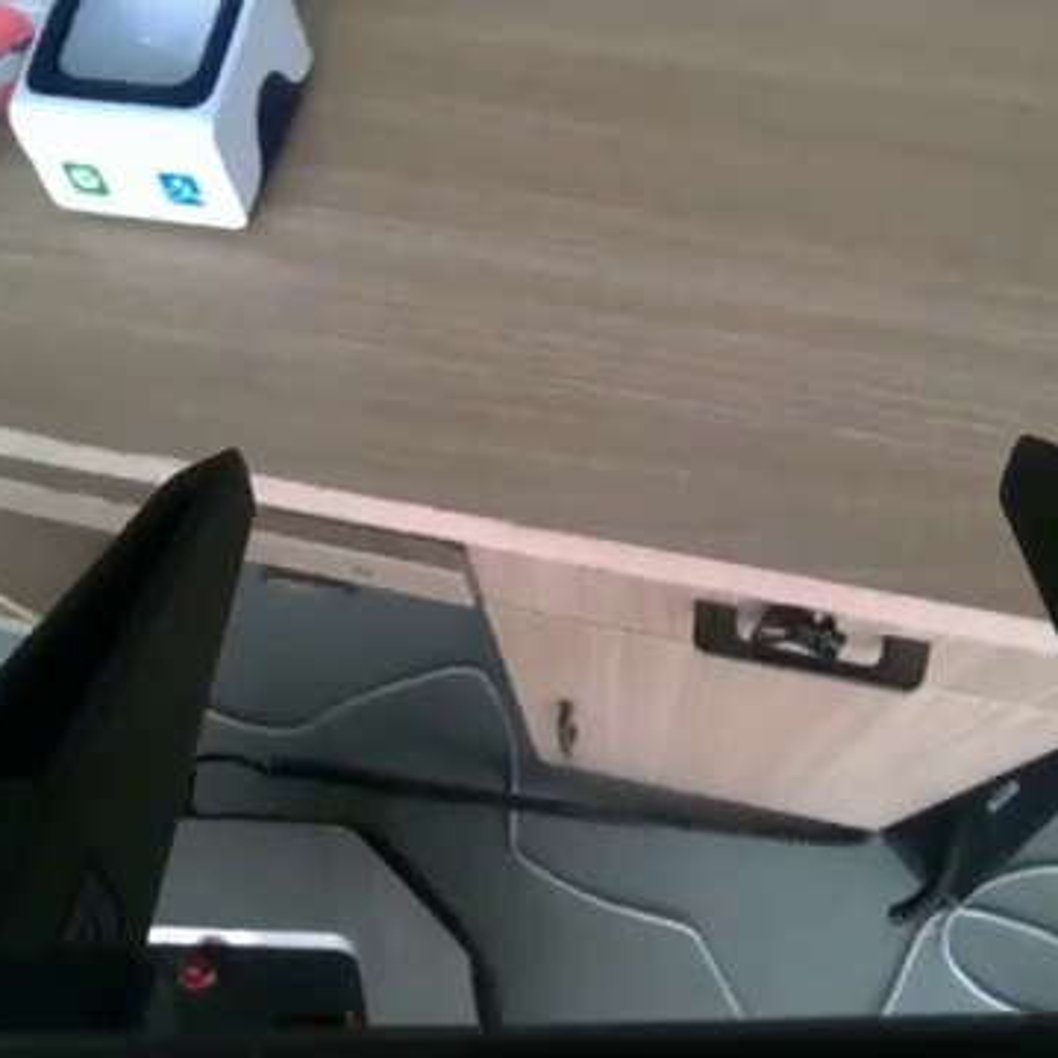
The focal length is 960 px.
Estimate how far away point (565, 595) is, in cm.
48.1
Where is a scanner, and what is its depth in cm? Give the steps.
Pixel: (163, 110)
Edge pixels: (4, 114), (298, 114)
Span in the image = 298 - 4 = 294 px
Actual span: about 12.6 cm
Distance from the camera = focal length * actual span / span in the image = 960 * 12.6 / 294 = 41.1 cm
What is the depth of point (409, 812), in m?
1.024
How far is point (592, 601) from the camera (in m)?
0.482
